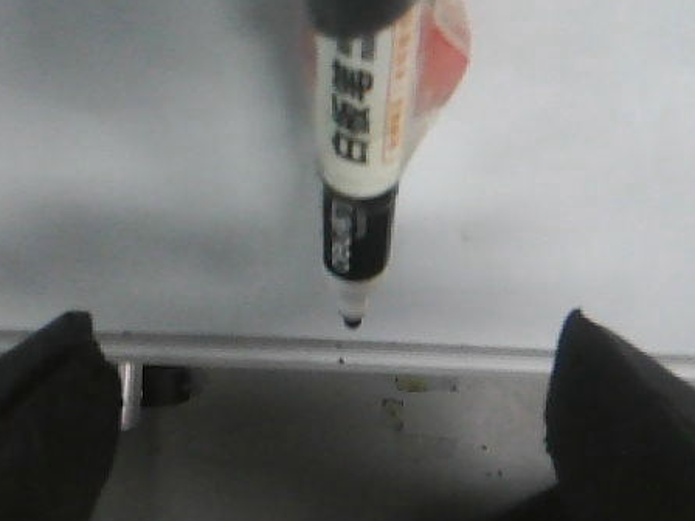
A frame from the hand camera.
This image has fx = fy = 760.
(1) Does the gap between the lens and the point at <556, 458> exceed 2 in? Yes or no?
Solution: yes
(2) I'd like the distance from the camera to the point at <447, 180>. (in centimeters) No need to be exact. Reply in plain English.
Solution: In camera coordinates, the point at <447, 180> has a depth of 19 cm.
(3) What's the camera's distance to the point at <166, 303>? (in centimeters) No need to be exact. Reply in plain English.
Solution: From the viewpoint of this photo, the point at <166, 303> is 24 cm away.
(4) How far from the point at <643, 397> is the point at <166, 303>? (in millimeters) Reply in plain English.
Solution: A straight line from the point at <166, 303> to the point at <643, 397> would be 173 mm long.
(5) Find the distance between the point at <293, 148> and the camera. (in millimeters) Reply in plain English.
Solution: The camera sees the point at <293, 148> at a depth of 182 mm.
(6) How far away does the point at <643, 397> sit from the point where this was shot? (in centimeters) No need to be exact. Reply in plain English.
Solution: The point at <643, 397> is at a depth of 9 cm.
